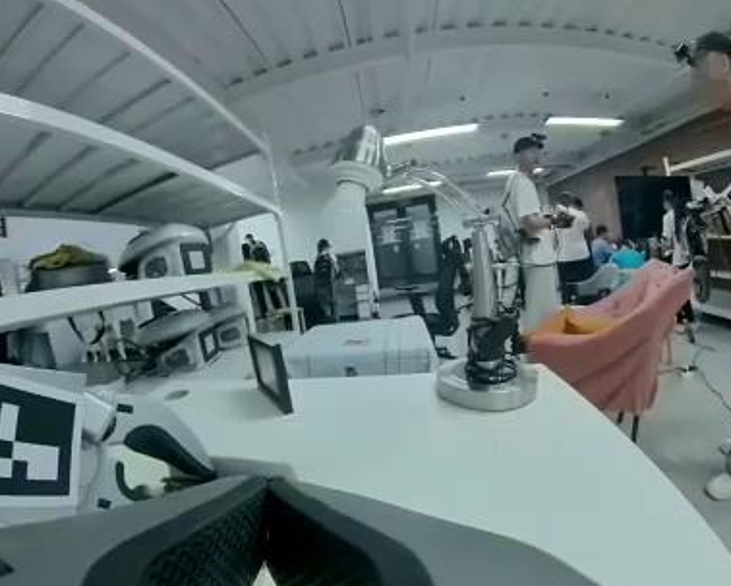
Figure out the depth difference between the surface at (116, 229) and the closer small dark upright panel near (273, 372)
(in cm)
260cm.
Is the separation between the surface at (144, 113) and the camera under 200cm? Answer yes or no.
Yes.
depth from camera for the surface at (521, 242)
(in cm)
211cm.
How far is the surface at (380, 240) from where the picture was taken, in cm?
525cm.
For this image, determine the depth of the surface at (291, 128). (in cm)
348cm.
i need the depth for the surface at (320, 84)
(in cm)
271cm.
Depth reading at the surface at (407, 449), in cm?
31cm.
